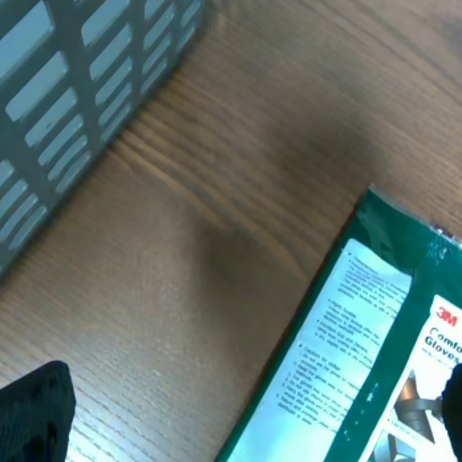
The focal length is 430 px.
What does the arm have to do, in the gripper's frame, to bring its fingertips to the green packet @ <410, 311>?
10.1 cm to the right, then 9.7 cm down, then 16.0 cm forward
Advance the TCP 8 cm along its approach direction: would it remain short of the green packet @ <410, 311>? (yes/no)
Yes
